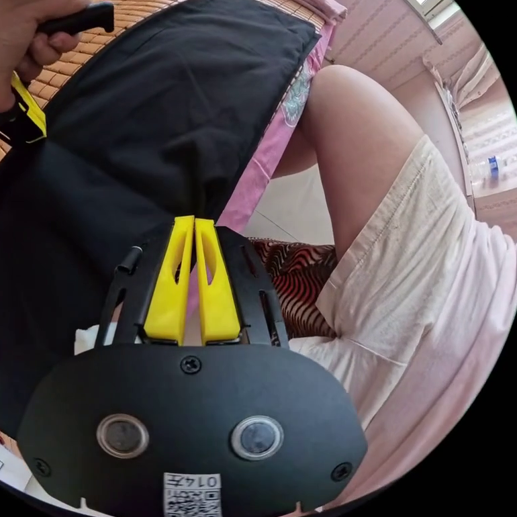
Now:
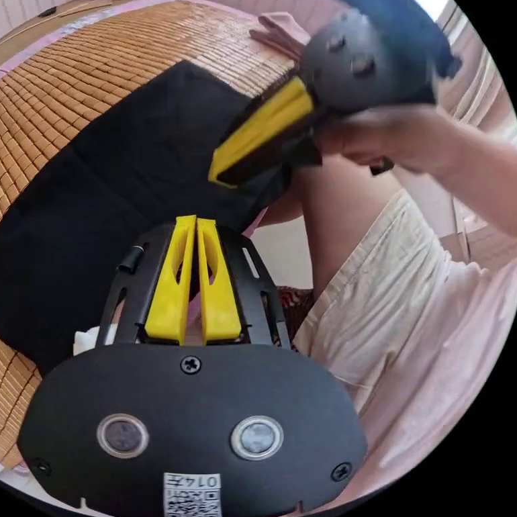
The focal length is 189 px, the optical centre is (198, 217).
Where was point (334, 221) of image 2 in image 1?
[356, 169]
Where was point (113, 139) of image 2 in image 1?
[91, 86]
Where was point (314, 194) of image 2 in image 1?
[330, 139]
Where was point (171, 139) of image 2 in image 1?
[161, 77]
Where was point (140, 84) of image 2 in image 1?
[125, 28]
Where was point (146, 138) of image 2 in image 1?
[130, 79]
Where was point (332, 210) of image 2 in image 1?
[352, 156]
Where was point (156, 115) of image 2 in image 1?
[140, 54]
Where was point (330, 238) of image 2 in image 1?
[352, 187]
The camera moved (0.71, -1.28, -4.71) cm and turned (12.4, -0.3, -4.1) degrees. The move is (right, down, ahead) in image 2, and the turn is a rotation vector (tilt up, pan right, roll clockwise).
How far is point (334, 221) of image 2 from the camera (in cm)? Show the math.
Same point in image 1: (356, 169)
Lens distortion: too large to triangulate
Depth by eye ≈ 26.1 cm
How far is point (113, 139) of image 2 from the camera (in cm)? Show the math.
Same point in image 1: (91, 86)
Lens distortion: too large to triangulate
Depth by eye ≈ 28.0 cm
